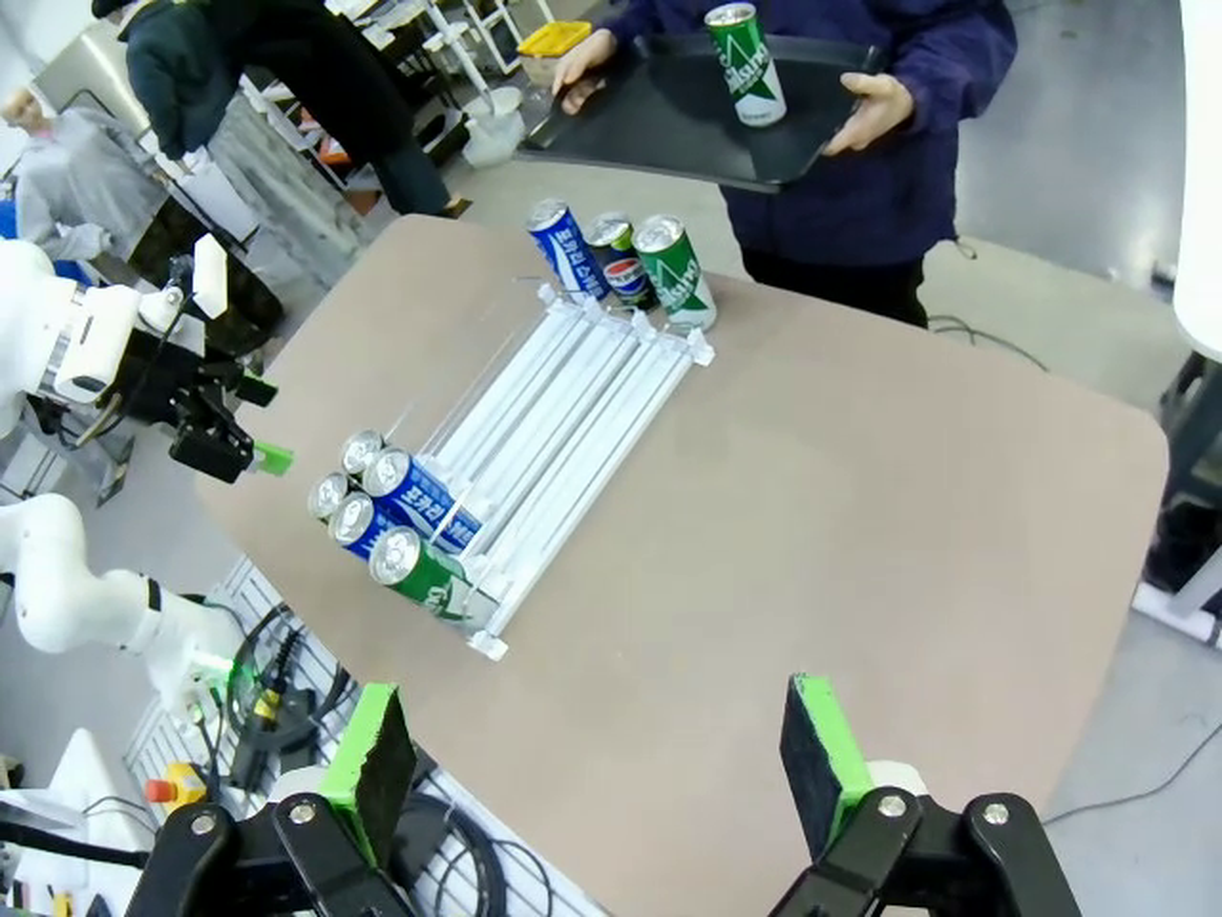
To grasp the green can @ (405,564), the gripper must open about 4.7 centimetres.
